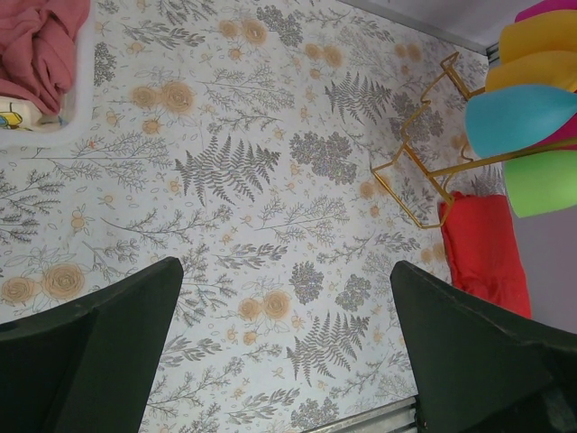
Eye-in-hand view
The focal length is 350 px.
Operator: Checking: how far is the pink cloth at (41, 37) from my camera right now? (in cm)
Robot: about 30.1 cm
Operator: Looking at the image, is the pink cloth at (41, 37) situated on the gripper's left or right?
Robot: left
